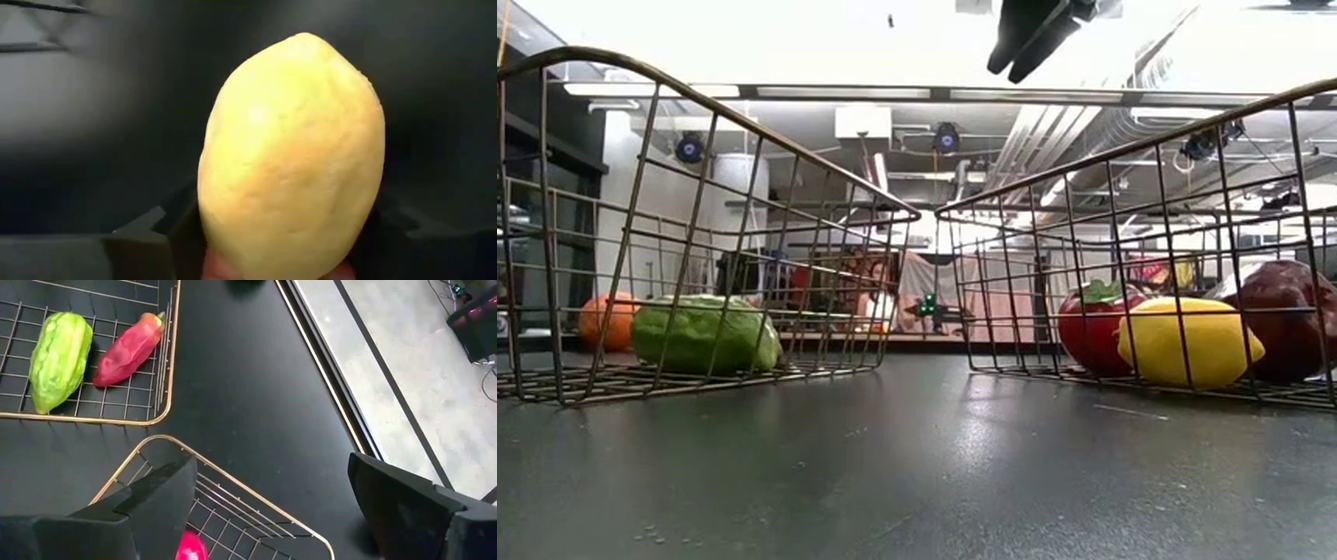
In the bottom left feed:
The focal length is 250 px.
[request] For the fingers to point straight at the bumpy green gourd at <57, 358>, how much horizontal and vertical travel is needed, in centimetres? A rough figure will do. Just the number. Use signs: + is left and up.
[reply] 24, 2
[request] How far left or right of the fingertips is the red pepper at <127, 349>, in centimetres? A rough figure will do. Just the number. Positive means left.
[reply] 18
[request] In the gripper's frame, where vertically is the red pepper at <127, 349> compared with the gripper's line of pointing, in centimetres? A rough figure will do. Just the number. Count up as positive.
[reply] 3
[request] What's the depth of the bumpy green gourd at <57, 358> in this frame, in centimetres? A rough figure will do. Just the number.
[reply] 29
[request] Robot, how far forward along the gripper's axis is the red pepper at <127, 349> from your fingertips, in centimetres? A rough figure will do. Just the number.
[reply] 24
